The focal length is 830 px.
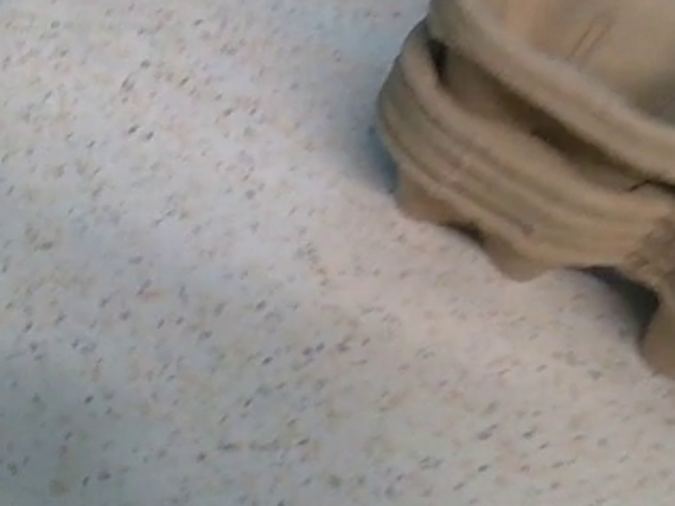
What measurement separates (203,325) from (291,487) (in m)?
0.059

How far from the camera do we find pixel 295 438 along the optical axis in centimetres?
25.7

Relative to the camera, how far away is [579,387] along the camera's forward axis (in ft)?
0.995

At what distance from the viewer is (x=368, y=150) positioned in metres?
0.345

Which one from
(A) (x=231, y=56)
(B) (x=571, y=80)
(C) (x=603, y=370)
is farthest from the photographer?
(A) (x=231, y=56)

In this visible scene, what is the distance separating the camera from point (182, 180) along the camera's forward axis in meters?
0.306

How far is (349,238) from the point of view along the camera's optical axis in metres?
0.314

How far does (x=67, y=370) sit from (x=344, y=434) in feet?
0.286

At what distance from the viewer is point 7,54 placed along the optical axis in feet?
1.045

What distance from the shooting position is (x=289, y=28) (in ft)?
1.248

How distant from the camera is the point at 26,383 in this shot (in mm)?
241

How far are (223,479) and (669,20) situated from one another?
22.2 cm

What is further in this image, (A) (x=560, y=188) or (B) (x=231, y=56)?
(B) (x=231, y=56)

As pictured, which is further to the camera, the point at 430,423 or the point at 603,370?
the point at 603,370

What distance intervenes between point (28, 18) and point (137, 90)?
0.198 ft

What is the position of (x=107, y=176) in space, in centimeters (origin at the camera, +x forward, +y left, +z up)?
(29.7, 8.4, 2.8)

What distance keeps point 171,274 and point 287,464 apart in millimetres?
74

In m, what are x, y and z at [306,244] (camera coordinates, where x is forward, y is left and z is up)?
(0.305, 0.012, 0.003)

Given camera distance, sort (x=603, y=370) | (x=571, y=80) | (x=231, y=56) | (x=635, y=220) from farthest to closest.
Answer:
(x=231, y=56) → (x=603, y=370) → (x=635, y=220) → (x=571, y=80)

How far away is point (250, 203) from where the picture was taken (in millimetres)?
309

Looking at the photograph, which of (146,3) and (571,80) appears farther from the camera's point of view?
(146,3)

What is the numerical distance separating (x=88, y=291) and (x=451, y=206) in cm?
13.3

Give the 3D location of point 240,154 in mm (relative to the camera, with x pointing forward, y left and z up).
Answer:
(322, 38, 39)
